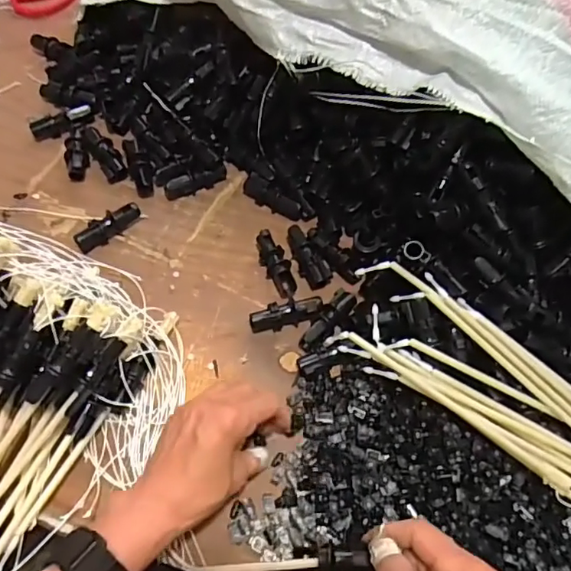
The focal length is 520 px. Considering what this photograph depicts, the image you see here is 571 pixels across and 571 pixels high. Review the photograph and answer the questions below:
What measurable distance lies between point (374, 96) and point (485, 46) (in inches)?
3.78

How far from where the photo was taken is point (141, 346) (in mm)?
430

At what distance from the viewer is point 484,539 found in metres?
0.381

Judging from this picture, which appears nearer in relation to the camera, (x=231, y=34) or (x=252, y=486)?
(x=252, y=486)

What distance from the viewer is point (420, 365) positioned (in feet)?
1.401

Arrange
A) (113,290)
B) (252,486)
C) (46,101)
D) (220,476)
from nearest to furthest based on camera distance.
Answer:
(220,476), (252,486), (113,290), (46,101)

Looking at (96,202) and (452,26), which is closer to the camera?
(452,26)

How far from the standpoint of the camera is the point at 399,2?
0.429 m

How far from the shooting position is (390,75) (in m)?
0.454

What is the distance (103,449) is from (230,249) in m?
0.216

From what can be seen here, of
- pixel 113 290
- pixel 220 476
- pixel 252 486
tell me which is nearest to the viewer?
pixel 220 476

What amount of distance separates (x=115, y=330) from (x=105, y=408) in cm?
6.7

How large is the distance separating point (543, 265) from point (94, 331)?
1.281ft

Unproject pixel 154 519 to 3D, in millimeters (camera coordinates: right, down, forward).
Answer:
(-81, 144, 320)

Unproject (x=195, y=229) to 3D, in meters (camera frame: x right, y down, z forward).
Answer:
(-0.091, -0.057, 0.528)

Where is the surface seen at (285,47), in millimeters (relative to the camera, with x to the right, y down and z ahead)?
(0, -219, 480)

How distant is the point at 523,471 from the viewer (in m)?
0.413

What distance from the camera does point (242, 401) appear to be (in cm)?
37.6

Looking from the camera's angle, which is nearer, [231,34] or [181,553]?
[181,553]

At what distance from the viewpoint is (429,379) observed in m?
0.424

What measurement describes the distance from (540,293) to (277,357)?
244 millimetres

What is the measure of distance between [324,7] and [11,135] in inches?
14.18

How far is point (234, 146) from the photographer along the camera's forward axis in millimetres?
557
